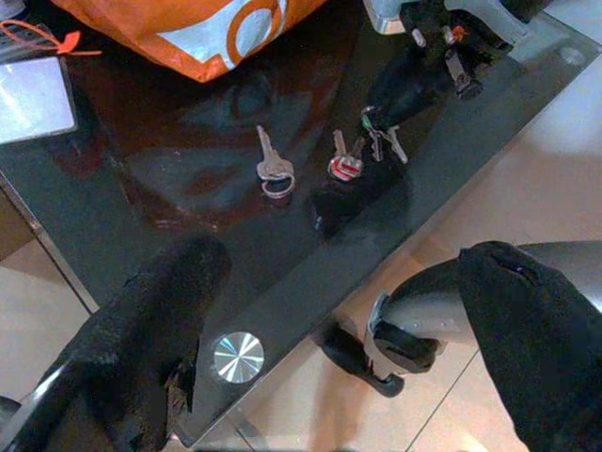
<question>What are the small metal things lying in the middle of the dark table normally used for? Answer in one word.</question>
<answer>Unlocking</answer>
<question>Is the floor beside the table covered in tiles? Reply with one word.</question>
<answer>Yes</answer>
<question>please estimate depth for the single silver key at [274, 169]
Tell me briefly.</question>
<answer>Estimated at 29.5 cm.</answer>
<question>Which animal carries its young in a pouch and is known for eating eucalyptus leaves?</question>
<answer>The koala carries its young in a pouch and eats eucalyptus leaves.</answer>
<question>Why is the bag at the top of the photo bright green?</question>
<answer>It's actually orange and white.</answer>
